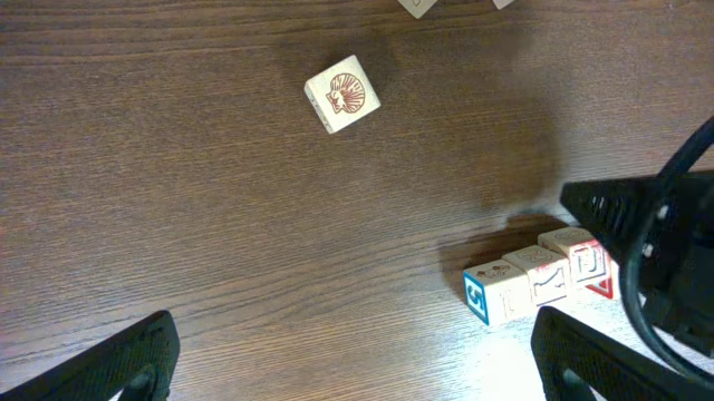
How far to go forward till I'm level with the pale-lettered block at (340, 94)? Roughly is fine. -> 0.13 m
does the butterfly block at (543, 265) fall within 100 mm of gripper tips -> nope
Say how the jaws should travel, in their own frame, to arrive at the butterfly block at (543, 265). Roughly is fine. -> 0.12 m right / 0.07 m down / 0.12 m forward
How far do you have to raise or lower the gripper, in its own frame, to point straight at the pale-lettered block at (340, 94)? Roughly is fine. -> 0.04 m up
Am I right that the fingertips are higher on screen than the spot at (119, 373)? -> yep
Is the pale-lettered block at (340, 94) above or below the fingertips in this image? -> above
